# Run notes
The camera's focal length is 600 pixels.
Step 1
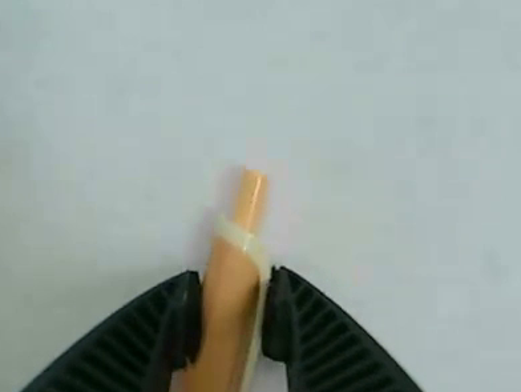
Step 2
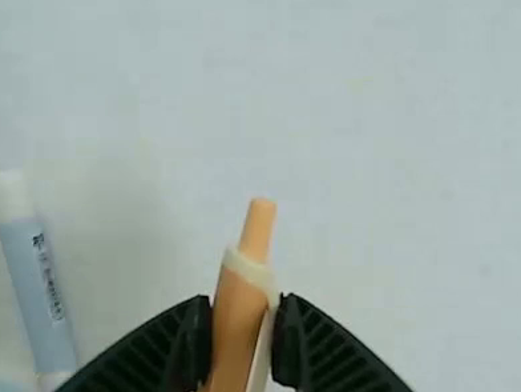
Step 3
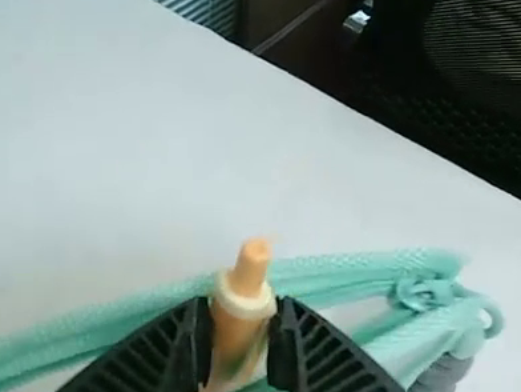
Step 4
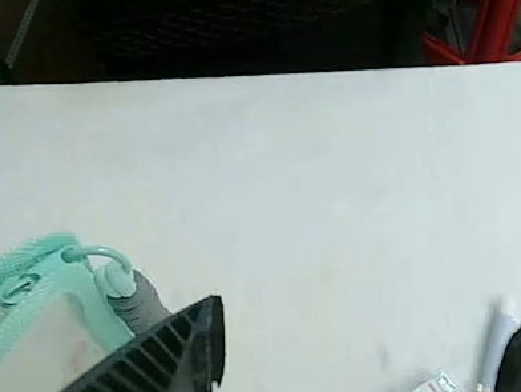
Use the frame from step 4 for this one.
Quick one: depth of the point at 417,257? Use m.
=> ~0.385 meters
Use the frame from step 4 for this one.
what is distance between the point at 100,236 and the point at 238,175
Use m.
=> ~0.105 meters
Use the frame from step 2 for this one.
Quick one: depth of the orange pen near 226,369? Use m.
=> ~0.132 meters
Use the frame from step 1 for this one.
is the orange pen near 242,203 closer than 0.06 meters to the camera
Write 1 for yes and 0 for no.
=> 0
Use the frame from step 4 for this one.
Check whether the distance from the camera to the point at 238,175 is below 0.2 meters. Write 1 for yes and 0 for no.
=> 0
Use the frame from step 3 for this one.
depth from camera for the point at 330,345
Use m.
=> ~0.116 meters
